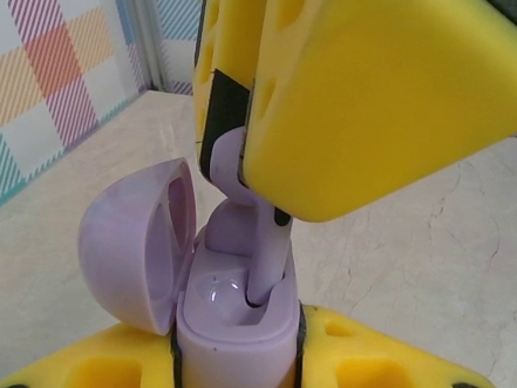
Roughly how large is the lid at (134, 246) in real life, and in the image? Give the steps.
Actual size ≈ 2.6 cm
Opposite edges: (120, 319), (150, 167)
Apparent size = √((150 − 120)² + (319 − 167)²) = 155 px
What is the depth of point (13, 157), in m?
0.668
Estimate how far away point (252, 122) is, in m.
0.067
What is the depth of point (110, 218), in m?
0.069
